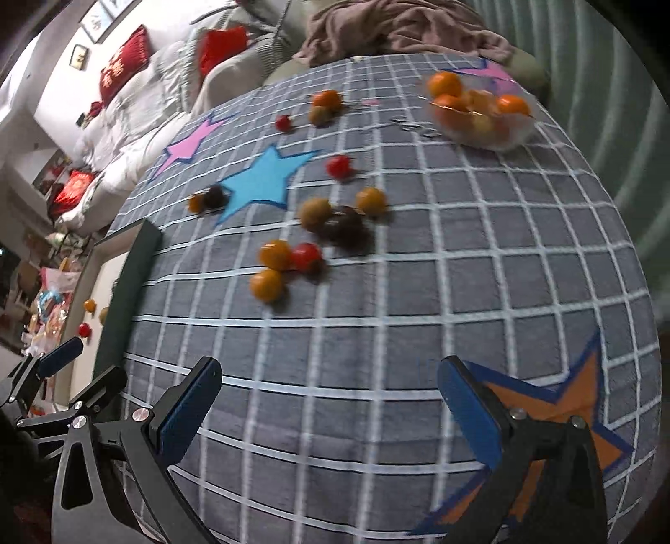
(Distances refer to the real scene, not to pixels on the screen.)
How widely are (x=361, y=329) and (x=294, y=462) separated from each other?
91 millimetres

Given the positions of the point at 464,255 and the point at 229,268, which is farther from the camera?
the point at 229,268

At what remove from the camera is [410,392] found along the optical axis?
12.7cm

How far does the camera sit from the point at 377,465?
0.11 m

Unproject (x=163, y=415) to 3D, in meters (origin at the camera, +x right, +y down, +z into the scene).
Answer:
(-0.053, 0.042, 0.063)

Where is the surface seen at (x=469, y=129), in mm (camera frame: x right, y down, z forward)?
(120, -133, 165)

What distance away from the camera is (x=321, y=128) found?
0.27 m

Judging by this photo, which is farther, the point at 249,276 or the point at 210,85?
the point at 210,85

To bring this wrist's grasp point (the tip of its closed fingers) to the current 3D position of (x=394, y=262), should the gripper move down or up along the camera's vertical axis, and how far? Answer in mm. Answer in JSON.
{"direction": "up", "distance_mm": 52}

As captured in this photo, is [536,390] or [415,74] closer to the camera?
[536,390]

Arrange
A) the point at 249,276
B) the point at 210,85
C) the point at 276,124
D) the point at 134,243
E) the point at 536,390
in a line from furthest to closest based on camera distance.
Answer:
1. the point at 210,85
2. the point at 276,124
3. the point at 134,243
4. the point at 249,276
5. the point at 536,390

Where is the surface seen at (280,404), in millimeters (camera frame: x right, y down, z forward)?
(-30, 72, 145)

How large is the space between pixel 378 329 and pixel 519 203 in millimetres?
149

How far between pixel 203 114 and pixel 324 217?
603 mm

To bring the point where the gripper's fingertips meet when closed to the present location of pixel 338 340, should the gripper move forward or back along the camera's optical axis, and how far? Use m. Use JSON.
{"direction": "forward", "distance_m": 0.023}

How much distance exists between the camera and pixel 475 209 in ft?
0.53

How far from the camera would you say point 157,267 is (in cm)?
25.1

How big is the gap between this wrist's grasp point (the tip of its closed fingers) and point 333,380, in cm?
2.2

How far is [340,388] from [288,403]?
3.3 cm

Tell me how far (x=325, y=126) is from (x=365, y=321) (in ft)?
0.80

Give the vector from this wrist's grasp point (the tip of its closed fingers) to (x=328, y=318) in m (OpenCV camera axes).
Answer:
(-0.001, -0.016, 0.031)

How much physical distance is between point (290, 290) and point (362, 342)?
0.207ft

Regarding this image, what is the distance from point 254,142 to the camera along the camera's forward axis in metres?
0.30

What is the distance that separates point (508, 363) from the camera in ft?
0.38

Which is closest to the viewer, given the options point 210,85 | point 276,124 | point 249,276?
point 249,276

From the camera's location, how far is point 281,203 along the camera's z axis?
0.22 meters

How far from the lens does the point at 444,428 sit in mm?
112
